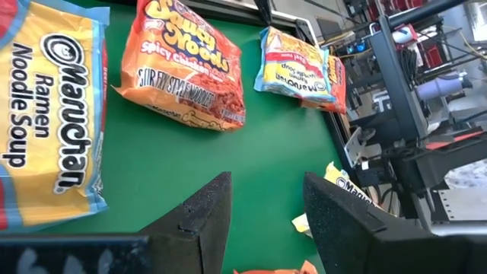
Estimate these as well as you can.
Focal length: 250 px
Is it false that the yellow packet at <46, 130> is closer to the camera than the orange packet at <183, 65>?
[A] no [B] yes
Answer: A
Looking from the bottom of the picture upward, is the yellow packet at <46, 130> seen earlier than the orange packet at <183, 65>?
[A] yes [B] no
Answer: A
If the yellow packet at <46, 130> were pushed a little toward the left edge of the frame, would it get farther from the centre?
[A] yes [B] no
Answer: A
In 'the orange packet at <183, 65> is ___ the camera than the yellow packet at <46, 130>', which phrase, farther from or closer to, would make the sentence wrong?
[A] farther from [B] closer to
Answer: B
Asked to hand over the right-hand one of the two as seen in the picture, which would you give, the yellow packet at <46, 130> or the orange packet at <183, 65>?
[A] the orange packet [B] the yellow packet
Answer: A
